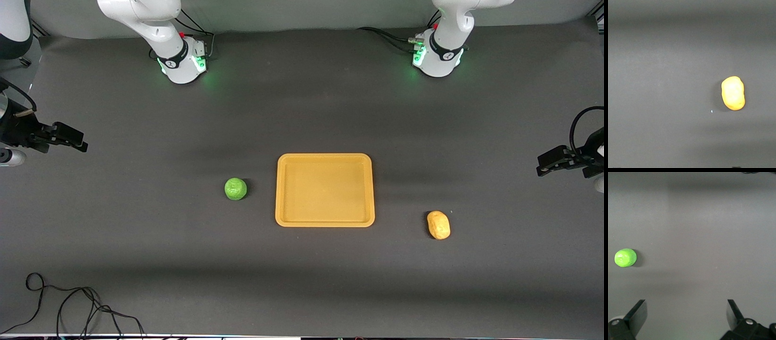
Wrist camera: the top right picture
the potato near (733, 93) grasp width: 6 cm.
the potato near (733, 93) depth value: 50 cm.
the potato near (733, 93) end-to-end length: 9 cm.
